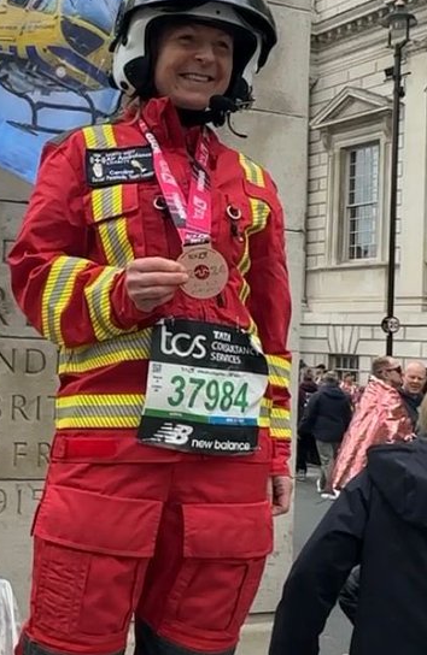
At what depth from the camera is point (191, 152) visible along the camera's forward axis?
254 centimetres

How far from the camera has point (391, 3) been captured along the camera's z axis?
2555cm

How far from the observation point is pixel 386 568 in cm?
313

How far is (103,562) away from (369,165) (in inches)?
1065

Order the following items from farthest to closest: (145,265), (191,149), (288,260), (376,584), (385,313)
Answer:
(385,313) → (288,260) → (376,584) → (191,149) → (145,265)

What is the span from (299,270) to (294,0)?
3.48ft

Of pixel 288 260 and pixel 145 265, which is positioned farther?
pixel 288 260

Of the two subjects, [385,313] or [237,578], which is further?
[385,313]

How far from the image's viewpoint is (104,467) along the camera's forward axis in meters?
2.28

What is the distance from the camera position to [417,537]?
311cm

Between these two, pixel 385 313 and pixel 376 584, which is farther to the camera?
pixel 385 313

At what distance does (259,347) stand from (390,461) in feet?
2.98

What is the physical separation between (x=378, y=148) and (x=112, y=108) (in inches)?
989

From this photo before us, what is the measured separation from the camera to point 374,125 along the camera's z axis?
27.8 m

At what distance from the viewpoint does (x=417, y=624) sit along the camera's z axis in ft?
10.1

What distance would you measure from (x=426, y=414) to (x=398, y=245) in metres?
23.7

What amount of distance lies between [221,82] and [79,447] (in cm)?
94

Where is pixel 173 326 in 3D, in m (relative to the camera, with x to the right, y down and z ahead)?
(-0.09, 0.00, 2.27)

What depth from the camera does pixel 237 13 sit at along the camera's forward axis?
8.17ft

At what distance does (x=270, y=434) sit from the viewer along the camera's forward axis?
257cm

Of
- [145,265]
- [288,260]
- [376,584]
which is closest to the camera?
[145,265]

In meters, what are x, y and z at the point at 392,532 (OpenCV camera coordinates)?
(0.53, 0.61, 3.14)

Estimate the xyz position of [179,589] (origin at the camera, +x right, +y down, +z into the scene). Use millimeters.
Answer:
(-76, 579, 2348)
